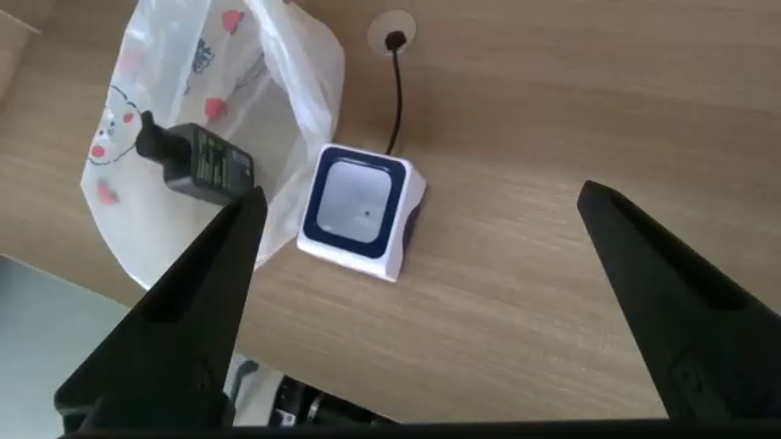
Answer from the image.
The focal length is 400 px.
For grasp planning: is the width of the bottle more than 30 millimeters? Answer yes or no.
yes

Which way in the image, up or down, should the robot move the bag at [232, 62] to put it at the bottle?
down

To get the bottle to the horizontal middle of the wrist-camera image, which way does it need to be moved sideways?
right

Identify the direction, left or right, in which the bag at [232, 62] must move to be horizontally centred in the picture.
right

